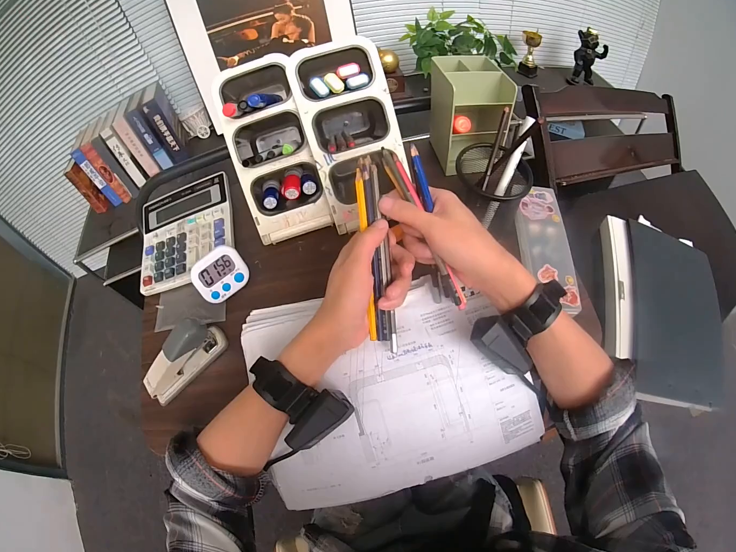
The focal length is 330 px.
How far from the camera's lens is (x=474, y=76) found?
0.34 m

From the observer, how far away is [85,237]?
2.442 feet

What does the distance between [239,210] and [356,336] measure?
0.27m

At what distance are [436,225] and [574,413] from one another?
22.9 centimetres

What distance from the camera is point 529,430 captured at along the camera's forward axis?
0.29 metres

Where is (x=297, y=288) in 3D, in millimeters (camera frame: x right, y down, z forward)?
(-83, 14, 387)

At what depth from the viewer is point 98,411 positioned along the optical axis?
0.98m

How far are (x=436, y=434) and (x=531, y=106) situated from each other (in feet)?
1.88

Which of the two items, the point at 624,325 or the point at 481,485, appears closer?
the point at 624,325

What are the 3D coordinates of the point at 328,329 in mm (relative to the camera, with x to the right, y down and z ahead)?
(-34, 46, 283)

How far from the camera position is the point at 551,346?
0.27 m

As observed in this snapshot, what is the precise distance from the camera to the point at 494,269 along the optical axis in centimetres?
27.9

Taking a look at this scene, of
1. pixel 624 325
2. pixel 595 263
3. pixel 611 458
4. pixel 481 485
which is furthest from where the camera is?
pixel 595 263

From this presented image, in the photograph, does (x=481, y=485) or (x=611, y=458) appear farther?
(x=481, y=485)

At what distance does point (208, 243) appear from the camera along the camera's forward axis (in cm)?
40.3

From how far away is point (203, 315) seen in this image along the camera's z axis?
0.37 metres

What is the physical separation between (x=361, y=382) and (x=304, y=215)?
8.24 inches

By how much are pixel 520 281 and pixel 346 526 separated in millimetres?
396

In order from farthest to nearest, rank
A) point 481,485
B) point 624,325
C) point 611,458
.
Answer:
point 481,485 > point 624,325 > point 611,458

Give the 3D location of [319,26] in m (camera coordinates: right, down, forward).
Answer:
(-0.125, -0.709, 0.737)

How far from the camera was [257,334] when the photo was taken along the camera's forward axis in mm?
340

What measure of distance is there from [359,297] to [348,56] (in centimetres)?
26.0
